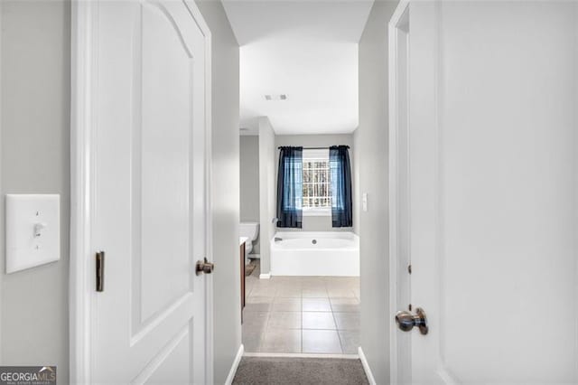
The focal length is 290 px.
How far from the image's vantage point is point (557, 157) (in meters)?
0.41

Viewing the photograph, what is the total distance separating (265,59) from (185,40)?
1580 millimetres

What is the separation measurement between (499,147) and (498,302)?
261 millimetres

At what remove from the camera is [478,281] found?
21.6 inches

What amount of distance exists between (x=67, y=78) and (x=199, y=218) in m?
0.82

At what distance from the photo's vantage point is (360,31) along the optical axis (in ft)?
7.14

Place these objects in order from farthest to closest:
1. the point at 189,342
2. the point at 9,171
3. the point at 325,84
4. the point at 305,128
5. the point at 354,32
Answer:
1. the point at 305,128
2. the point at 325,84
3. the point at 354,32
4. the point at 189,342
5. the point at 9,171

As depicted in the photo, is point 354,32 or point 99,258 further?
point 354,32

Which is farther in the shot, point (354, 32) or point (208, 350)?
point (354, 32)

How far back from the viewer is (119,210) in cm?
74

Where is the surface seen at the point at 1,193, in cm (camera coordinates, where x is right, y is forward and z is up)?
(-45, 46, 0)

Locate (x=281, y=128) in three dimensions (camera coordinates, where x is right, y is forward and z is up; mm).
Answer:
(-137, 5262, 1136)

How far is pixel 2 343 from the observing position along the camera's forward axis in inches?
18.2

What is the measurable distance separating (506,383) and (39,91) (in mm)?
942

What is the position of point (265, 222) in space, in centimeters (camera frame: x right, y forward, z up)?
(-37, 455, -47)

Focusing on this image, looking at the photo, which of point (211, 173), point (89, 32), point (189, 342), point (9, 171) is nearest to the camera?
point (9, 171)

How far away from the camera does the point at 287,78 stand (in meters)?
3.07

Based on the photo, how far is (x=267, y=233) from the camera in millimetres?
4535

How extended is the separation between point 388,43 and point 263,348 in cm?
232

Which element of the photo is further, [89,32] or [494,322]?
[89,32]

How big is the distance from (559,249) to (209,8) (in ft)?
5.94

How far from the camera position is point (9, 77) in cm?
48

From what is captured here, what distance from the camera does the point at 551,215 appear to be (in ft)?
1.36
